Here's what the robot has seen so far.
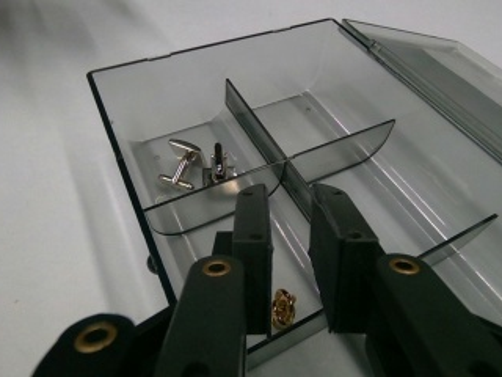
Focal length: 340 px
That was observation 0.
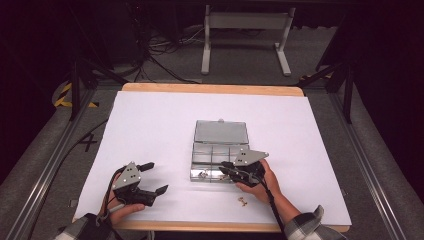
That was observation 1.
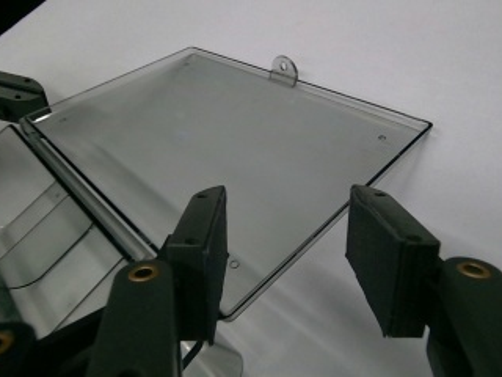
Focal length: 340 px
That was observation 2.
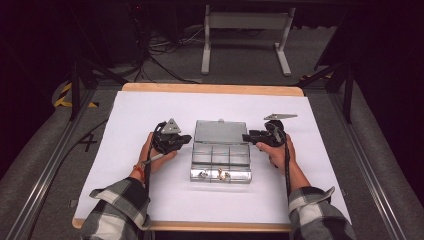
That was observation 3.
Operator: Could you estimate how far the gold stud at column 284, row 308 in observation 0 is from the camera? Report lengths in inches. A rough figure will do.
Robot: 5
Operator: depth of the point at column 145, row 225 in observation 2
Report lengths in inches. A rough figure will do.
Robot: 7
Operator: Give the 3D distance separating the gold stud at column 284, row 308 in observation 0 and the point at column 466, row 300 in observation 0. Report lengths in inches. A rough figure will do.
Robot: 3
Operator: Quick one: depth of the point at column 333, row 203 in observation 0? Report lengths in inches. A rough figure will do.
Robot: 3
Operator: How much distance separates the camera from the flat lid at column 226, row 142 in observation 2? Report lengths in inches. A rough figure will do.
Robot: 8
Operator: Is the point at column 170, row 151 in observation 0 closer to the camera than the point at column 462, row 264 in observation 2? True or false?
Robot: False.
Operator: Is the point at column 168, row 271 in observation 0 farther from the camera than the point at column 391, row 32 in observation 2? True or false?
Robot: False.
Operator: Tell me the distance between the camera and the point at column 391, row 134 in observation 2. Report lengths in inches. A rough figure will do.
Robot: 6
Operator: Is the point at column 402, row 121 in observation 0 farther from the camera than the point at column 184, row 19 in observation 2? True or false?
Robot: False.
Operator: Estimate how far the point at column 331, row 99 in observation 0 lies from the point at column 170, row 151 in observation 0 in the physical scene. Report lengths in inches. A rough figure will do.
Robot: 4
